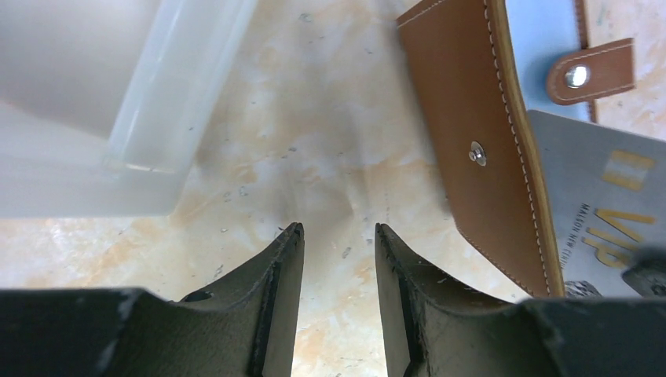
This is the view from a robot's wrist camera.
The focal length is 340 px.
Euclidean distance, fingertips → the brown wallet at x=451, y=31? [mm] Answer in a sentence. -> From the fingertips, the distance to the brown wallet at x=451, y=31 comes to 89 millimeters.
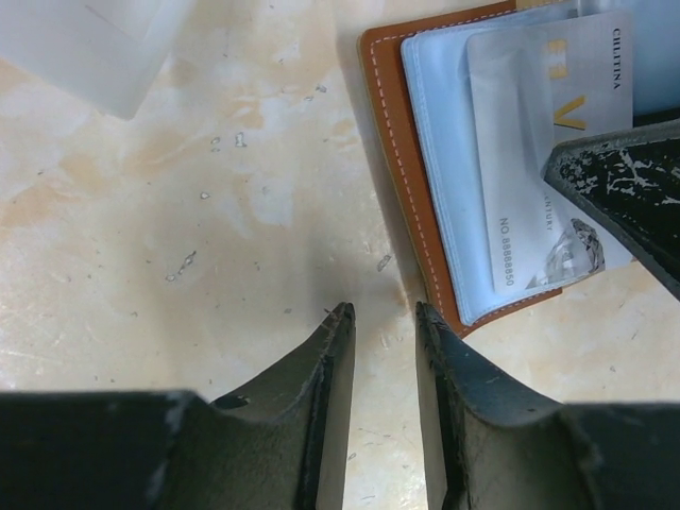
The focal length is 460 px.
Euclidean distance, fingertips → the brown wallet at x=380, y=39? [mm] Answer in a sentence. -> From the fingertips, the distance to the brown wallet at x=380, y=39 comes to 84 millimeters.
